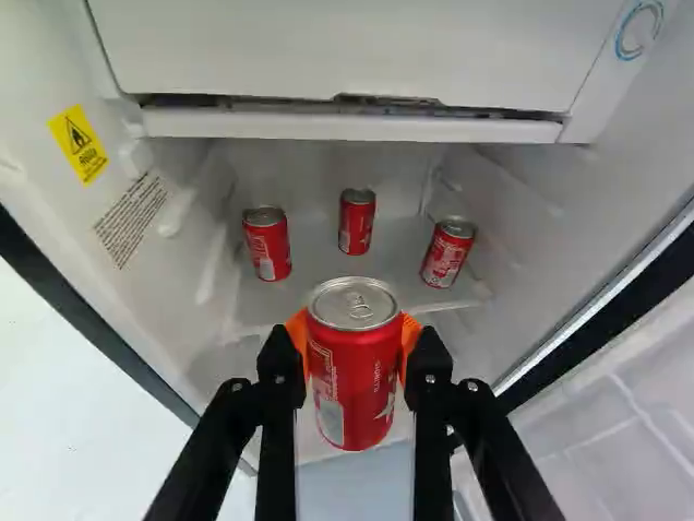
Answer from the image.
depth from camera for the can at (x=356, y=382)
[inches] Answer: Its depth is about 5.5 in.
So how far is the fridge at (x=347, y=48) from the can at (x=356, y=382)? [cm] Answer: They're about 19.7 cm apart.
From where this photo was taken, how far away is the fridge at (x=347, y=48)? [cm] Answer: The fridge at (x=347, y=48) sits about 16.3 cm away.
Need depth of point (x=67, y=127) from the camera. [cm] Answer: Approximately 13.1 cm.
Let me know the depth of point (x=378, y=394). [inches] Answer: 5.7 in or so.
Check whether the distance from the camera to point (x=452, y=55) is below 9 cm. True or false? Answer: False.
